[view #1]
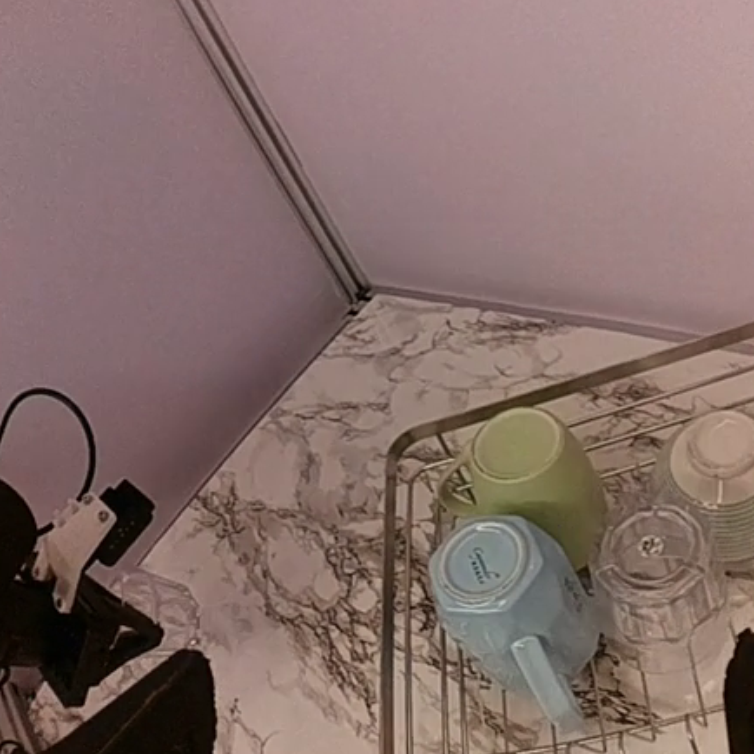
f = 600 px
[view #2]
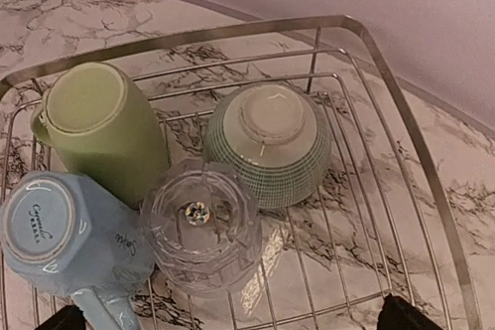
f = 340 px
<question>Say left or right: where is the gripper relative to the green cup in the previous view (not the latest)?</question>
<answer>Left</answer>
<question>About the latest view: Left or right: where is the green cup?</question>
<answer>Left</answer>
